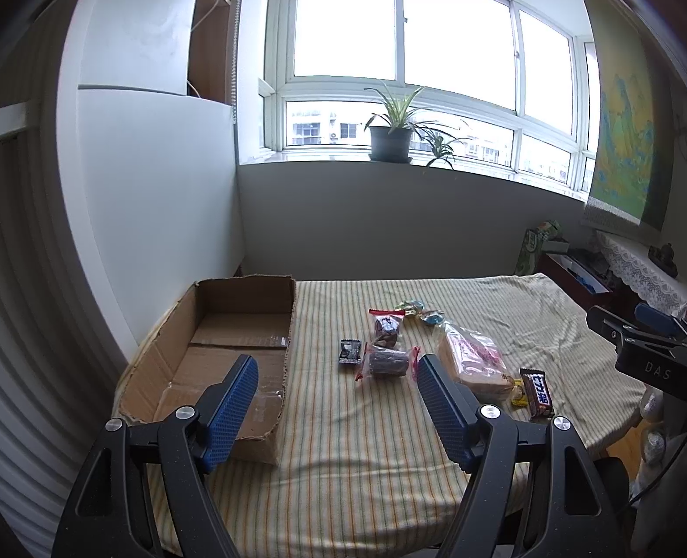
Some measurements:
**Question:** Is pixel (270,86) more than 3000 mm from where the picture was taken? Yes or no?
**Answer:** No

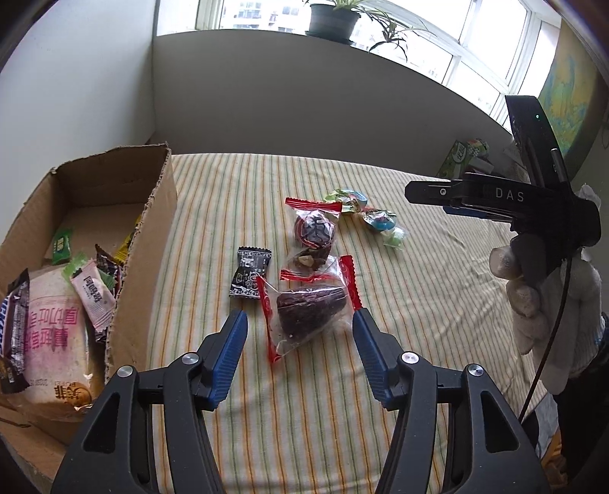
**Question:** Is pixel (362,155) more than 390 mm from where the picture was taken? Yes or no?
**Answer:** Yes

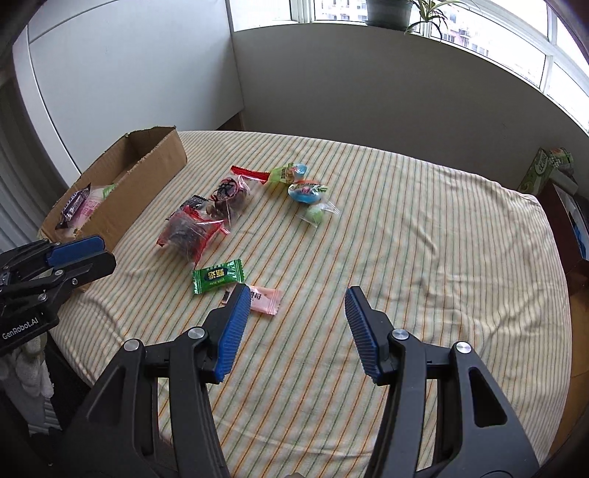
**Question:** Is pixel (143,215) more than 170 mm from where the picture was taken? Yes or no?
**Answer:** Yes

